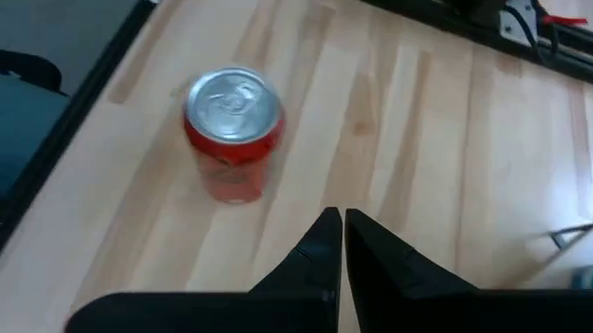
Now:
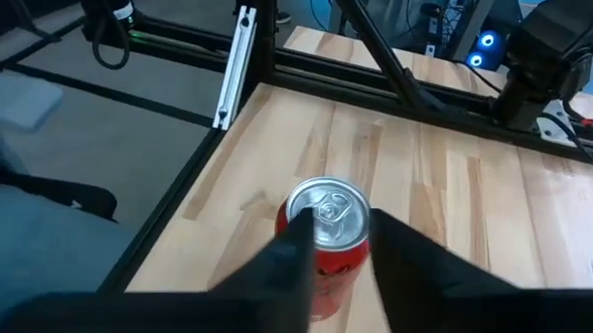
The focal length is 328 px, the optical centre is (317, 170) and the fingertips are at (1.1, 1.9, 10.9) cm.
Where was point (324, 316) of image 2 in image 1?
[245, 201]
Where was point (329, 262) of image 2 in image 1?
[232, 153]
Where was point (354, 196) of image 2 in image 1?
[263, 87]
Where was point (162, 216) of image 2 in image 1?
[89, 97]
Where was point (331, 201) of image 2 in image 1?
[237, 93]
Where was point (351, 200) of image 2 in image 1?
[259, 91]
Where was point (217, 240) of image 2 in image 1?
[148, 126]
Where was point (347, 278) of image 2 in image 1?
[257, 168]
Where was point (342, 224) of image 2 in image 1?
[245, 115]
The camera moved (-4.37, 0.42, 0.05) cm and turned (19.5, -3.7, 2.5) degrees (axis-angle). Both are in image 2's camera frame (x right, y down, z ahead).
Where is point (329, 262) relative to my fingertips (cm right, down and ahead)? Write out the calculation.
Same point in image 1: (232, 153)
Lens distortion: small
Corrected for the turn = (232, 153) rotated by (-19.5, 3.7, -2.5) degrees = (253, 270)
Parallax in x = 253 - 329 = -76 px
Pixels from centre = 253 - 317 = -64 px
Depth = (focal length · move right - pixels from centre · move ahead) / parallax = (328 · (-4.37) - (-64) · 0.05) / (-76) = (-1433.36 - (-3.2)) / (-76) = -1430.16 / (-76) = 18.8 cm
Right of the camera = (x - centre x) · depth / focal length = (329 - 317) · 18.8 / 328 = 0.7 cm
Down from the camera = (y - centre y) · depth / focal length = (262 - 170) · 18.8 / 328 = 5.3 cm
From the fingertips = (right, down, depth) - fingertips = (0.7, 5.3, 18.8) - (1.1, 1.9, 10.9) = (-0.4, 3.4, 7.9) cm
Would the fingertips close on that exact spot? no
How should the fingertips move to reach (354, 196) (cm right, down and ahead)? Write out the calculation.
Same point in image 1: (263, 87)
Lens distortion: small
Corrected for the turn = (263, 87) rotated by (-19.5, 3.7, -2.5) degrees = (285, 203)
Parallax in x = 285 - 354 = -69 px
Pixels from centre = 285 - 317 = -32 px
Depth = (focal length · move right - pixels from centre · move ahead) / parallax = (328 · (-4.37) - (-32) · 0.05) / (-69) = (-1433.36 - (-1.6)) / (-69) = -1431.76 / (-69) = 20.8 cm
Right of the camera = (x - centre x) · depth / focal length = (354 - 317) · 20.8 / 328 = 2.3 cm
Down from the camera = (y - centre y) · depth / focal length = (196 - 170) · 20.8 / 328 = 1.6 cm
From the fingertips = (right, down, depth) - fingertips = (2.3, 1.6, 20.8) - (1.1, 1.9, 10.9) = (1.2, -0.3, 9.9) cm
Would the fingertips close on that exact spot? no
